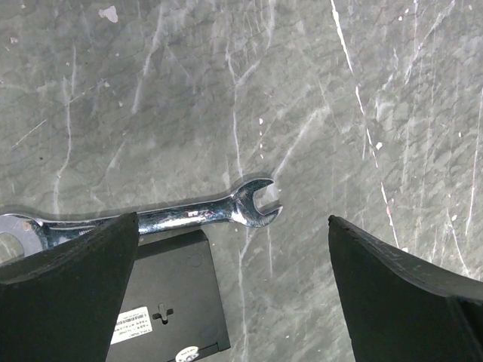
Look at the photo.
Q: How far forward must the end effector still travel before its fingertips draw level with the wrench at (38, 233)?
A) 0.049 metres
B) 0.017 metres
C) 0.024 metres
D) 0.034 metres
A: D
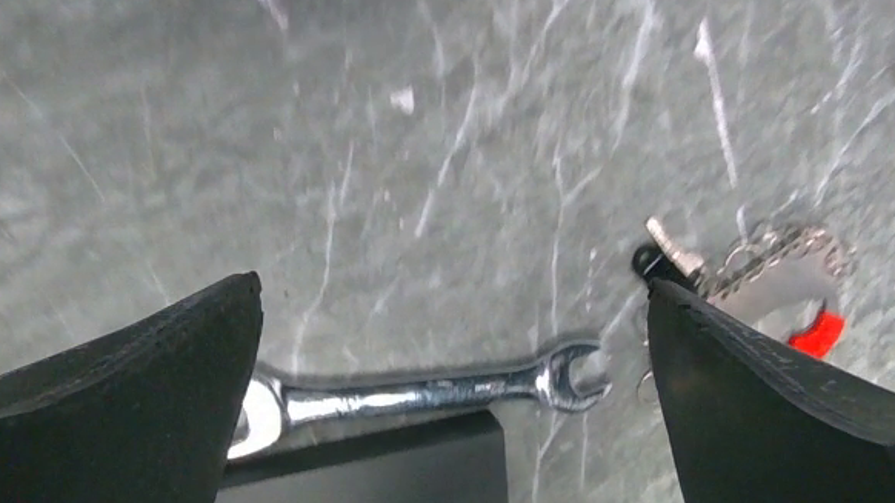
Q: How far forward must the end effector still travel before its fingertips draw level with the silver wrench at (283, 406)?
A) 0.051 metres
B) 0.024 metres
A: A
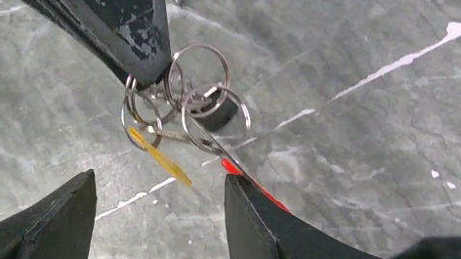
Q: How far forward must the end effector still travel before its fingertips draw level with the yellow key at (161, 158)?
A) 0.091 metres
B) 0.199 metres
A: A
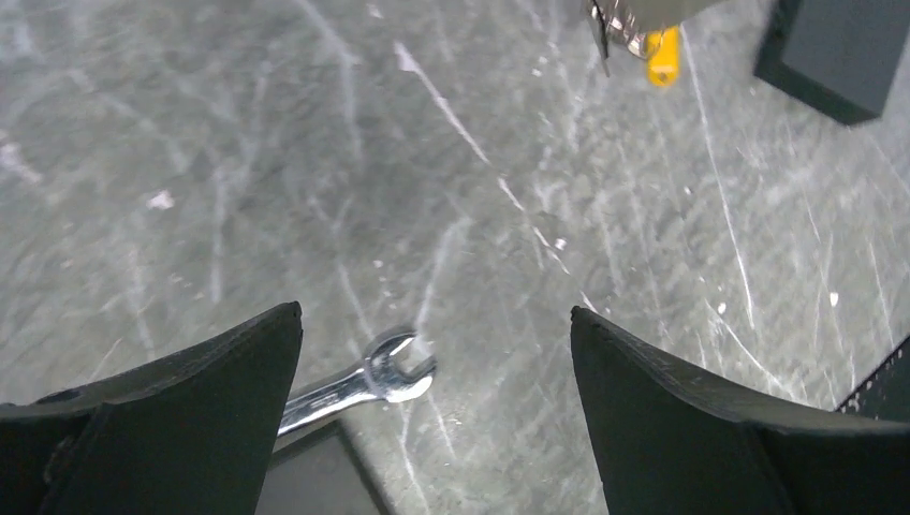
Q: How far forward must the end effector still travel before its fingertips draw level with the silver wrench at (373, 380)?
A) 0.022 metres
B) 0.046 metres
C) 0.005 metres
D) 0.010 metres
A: B
